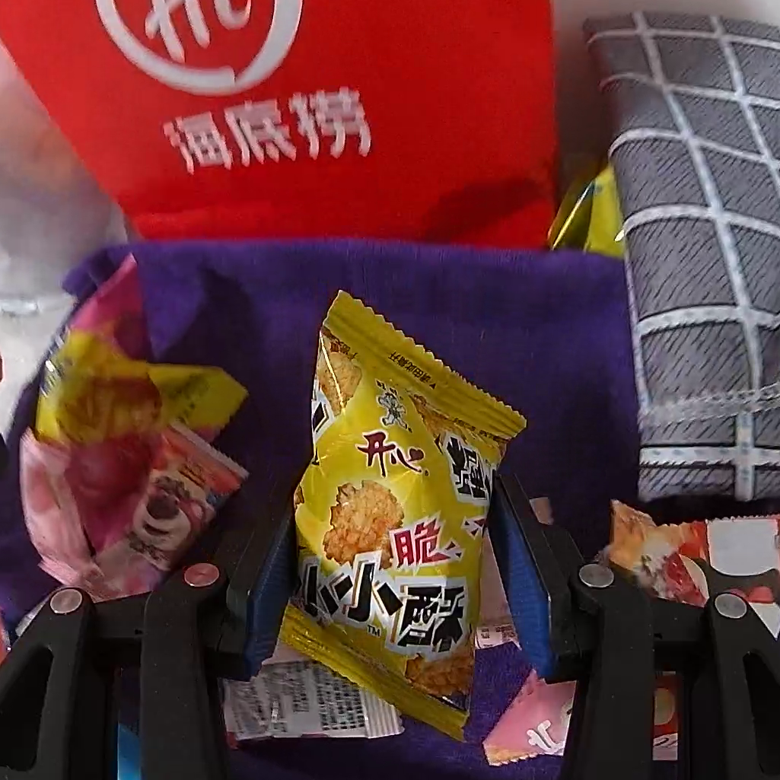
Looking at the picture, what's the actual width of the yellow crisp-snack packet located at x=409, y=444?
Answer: roughly 41 millimeters
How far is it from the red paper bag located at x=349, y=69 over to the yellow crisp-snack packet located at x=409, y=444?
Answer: They're about 120 millimeters apart.
